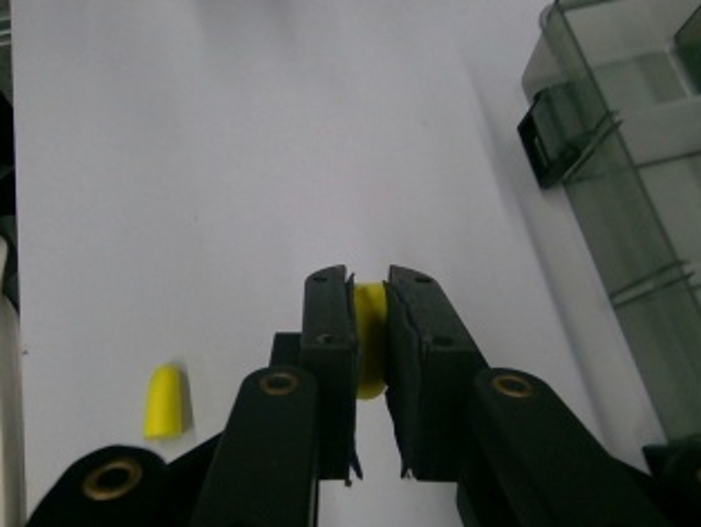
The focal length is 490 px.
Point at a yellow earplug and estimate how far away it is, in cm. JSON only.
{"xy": [370, 337], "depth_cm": 9.1}
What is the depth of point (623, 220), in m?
0.150
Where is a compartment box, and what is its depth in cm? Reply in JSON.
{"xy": [695, 211], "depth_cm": 17.6}
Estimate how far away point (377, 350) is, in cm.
9.1
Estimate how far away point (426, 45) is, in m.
0.208
